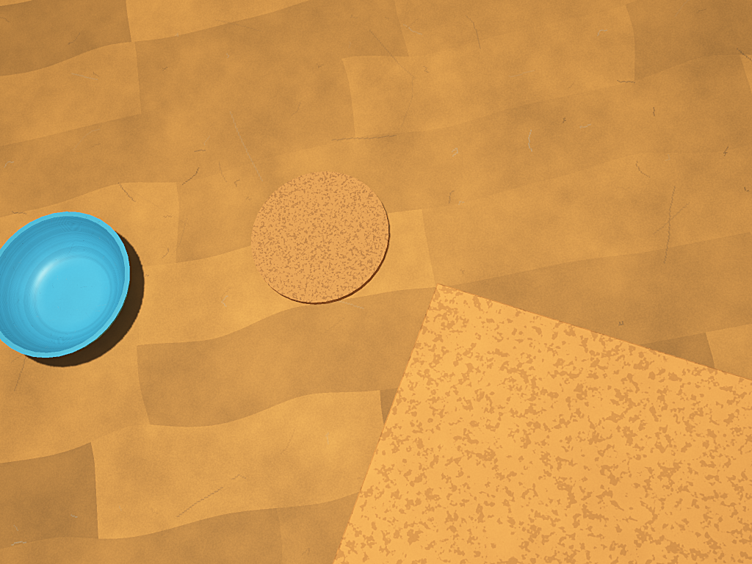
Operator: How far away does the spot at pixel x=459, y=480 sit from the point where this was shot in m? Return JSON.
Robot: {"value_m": 0.517}
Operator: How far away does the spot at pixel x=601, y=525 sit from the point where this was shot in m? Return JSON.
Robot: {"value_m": 0.498}
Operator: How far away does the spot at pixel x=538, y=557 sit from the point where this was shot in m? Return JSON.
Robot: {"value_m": 0.498}
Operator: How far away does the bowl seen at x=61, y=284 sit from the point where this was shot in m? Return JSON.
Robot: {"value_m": 0.624}
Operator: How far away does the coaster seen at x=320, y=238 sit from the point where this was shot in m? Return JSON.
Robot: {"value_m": 0.605}
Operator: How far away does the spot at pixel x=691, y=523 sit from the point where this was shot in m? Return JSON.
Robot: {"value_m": 0.492}
